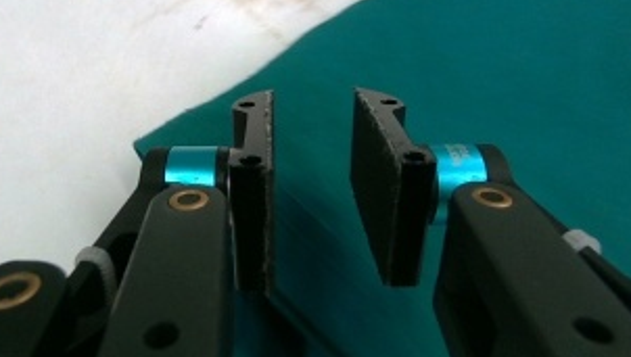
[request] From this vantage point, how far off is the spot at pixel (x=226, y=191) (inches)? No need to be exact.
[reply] 3 in
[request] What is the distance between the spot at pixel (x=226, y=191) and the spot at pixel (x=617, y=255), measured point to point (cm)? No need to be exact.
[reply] 13 cm
